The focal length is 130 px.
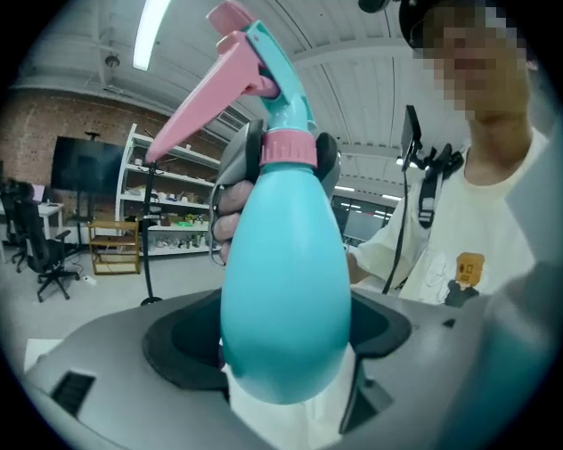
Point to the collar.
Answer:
[288,147]

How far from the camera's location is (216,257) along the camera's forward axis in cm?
257.7

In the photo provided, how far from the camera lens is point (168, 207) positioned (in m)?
2.13

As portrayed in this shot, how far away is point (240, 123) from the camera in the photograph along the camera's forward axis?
2.06 m

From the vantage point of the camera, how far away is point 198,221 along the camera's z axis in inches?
95.62

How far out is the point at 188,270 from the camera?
6.094ft

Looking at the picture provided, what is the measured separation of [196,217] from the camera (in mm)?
2416

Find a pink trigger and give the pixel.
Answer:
[208,98]

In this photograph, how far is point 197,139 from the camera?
2.22m

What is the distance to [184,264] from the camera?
6.453ft

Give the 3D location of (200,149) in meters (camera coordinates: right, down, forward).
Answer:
(-1.685, -1.587, 2.351)

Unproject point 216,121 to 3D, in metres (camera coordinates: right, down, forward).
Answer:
(-1.172, -1.881, 1.949)
